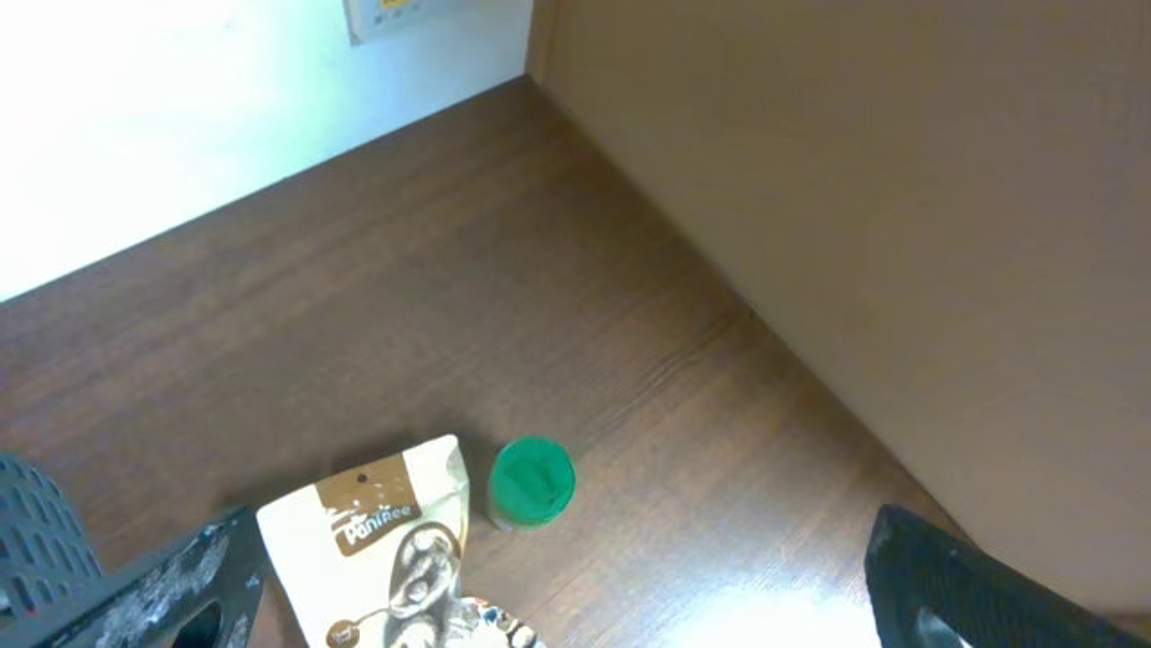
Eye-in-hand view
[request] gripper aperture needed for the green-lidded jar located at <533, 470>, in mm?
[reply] It measures about 67 mm.
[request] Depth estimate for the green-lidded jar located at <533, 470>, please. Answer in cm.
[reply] Estimated at 45.3 cm.
